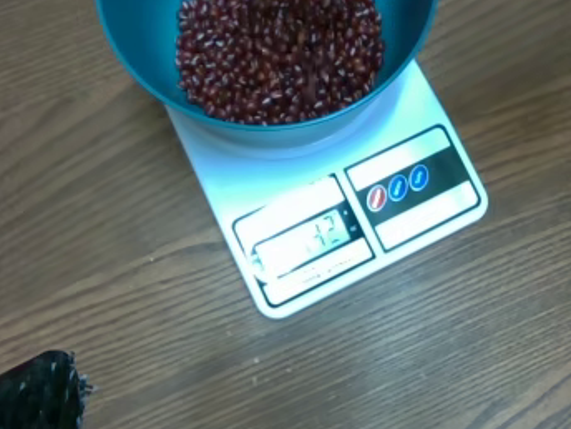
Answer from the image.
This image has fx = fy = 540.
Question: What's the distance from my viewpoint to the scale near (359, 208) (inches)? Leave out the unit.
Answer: 12.5

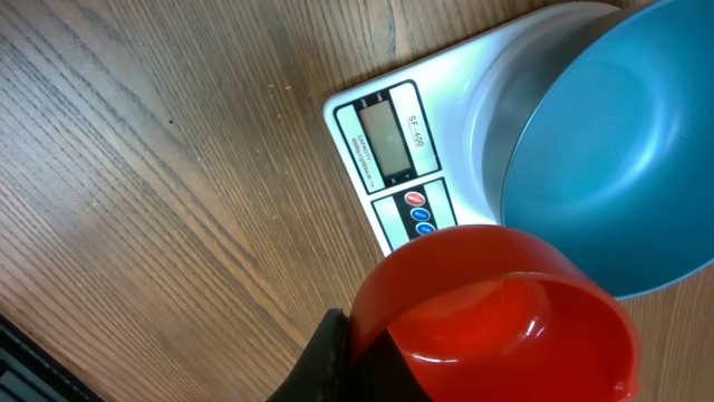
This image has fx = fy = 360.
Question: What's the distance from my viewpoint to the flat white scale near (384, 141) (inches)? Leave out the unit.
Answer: 9.6

